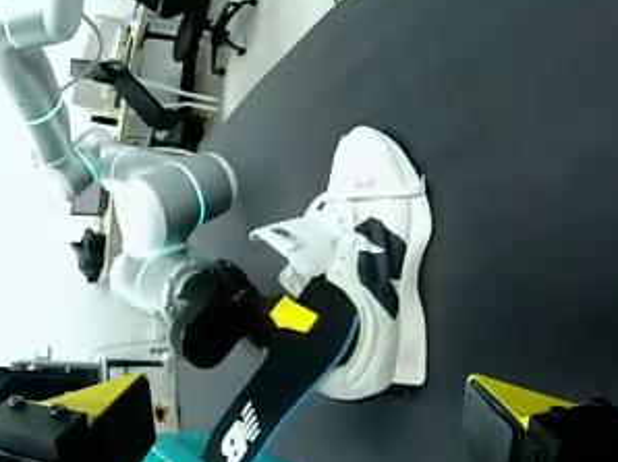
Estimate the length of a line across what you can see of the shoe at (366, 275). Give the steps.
Real size ≈ 22.1 cm
Edge pixels: (328, 187), (414, 387)
Apparent size = √((414 − 328)² + (387 − 187)²) = 218 px
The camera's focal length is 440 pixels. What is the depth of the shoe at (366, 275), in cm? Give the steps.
Distance from the camera = focal length × real size ÷ apparent size = 440 × 22.1 ÷ 218 = 44.6 cm
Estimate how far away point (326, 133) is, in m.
0.61
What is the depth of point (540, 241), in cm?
32.8
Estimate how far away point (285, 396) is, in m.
0.34
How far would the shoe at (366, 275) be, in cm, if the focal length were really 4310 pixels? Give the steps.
Distance from the camera = focal length × real size ÷ apparent size = 4310 × 22.1 ÷ 218 = 436.9 cm
